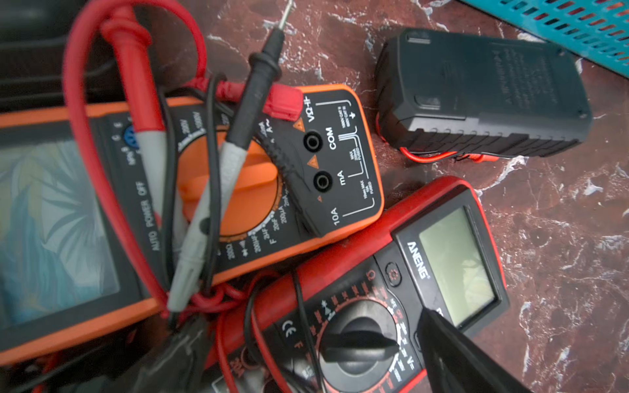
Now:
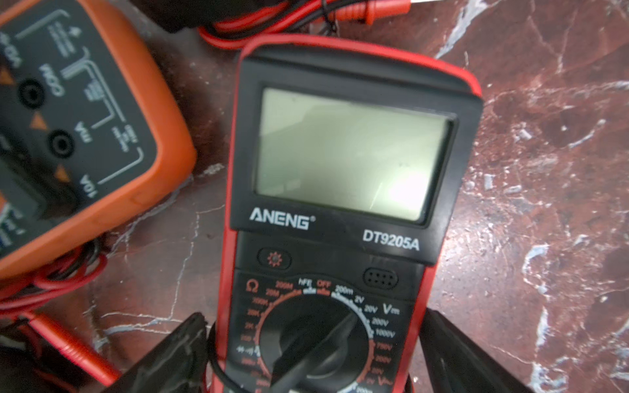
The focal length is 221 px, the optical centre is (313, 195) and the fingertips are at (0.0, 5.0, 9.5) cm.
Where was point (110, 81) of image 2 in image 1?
[364, 151]
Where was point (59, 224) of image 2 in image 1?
[306, 241]
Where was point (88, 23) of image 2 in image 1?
[358, 113]
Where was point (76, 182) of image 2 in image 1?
[328, 211]
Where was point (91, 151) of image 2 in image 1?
[343, 192]
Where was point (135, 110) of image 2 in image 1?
[374, 173]
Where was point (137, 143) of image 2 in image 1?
[373, 195]
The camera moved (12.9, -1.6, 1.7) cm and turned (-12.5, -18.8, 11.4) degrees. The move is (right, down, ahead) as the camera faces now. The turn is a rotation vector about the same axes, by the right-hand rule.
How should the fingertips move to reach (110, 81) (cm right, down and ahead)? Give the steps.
Same point in image 1: (364, 151)
Lens distortion: small
Without the rotation = (364, 151) rotated by (12.5, 18.8, -11.4) degrees = (440, 67)
Shift in x = 440 − 110 = 330 px
Pixels from centre = 440 − 313 = 127 px
Depth = (focal length × move right − pixels from centre × move ahead) / shift = (221 × 12.9 − 127 × 1.7) / 330 = (2850.9 − 215.9) / 330 = 2635 / 330 = 8.0 cm
Right of the camera ≈ -7.4 cm
Down from the camera ≈ -3.9 cm
Offset = (right, down, depth) − fingertips = (-7.4, -3.9, 8.0) − (0.0, 5.0, 9.5) = (-7.4, -8.9, -1.5) cm
Between the fingers? no
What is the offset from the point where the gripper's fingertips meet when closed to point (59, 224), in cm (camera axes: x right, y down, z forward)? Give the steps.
Same point in image 1: (306, 241)
Lens distortion: small
Without the rotation = (306, 241) rotated by (12.5, 18.8, -11.4) degrees = (384, 186)
Shift in x = 384 − 59 = 325 px
Pixels from centre = 384 − 313 = 71 px
Depth = (focal length × move right − pixels from centre × move ahead) / shift = (221 × 12.9 − 71 × 1.7) / 325 = (2850.9 − 120.7) / 325 = 2730.2 / 325 = 8.4 cm
Right of the camera = (x − centre x) × depth / focal length = (59 − 313) × 8.4 / 221 = -9.7 cm
Down from the camera = (y − centre y) × depth / focal length = (224 − 195) × 8.4 / 221 = 1.1 cm
Offset = (right, down, depth) − fingertips = (-9.7, 1.1, 8.4) − (0.0, 5.0, 9.5) = (-9.7, -3.9, -1.1) cm
Between the fingers? no
